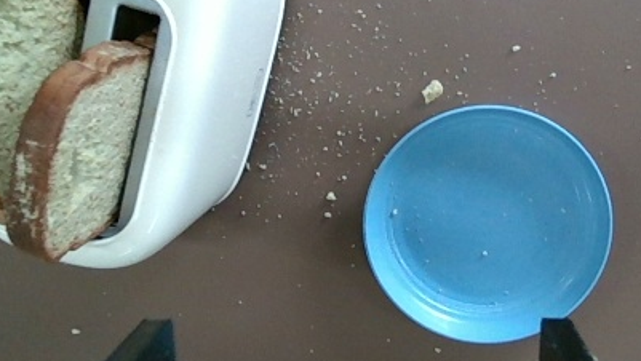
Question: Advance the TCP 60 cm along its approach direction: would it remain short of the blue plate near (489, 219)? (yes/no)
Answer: no

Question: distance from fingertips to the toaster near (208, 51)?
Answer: 22.9 cm

